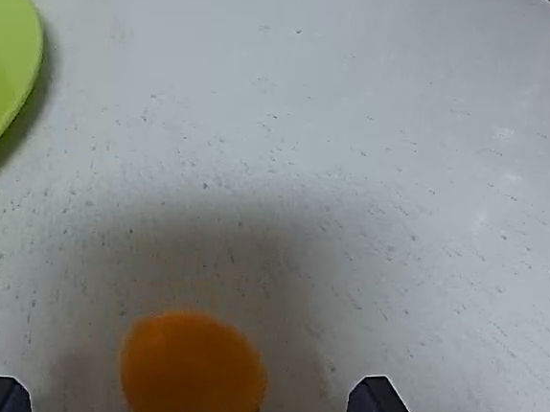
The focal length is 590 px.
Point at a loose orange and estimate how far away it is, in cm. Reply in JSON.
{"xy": [192, 377], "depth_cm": 13.2}
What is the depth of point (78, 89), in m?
0.24
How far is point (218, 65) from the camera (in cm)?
25.4
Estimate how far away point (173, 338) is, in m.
0.14
